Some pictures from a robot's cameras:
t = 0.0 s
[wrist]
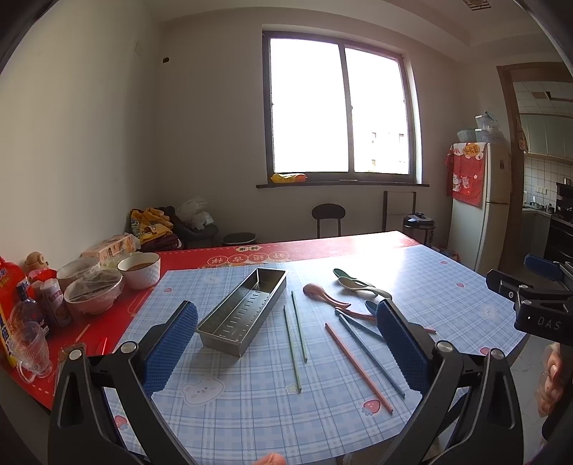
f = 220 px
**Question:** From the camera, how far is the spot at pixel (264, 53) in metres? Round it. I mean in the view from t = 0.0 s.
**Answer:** Approx. 1.29 meters

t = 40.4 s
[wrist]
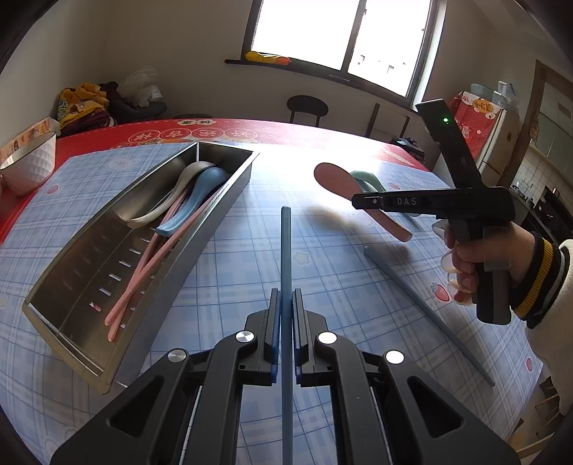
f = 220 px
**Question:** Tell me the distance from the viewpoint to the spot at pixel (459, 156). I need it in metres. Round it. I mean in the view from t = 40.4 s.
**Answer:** Approx. 0.13 meters

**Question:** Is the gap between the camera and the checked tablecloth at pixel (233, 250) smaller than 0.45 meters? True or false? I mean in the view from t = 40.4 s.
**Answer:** True

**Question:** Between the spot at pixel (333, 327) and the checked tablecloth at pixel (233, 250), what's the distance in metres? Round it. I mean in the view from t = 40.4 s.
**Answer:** Approx. 0.11 meters

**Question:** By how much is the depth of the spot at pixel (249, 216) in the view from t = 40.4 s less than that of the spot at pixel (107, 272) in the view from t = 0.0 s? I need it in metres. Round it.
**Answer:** 0.25 meters

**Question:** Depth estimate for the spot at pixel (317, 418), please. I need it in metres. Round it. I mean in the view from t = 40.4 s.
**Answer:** Approx. 0.10 meters

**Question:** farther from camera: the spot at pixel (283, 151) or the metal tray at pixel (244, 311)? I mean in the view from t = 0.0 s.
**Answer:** The spot at pixel (283, 151)

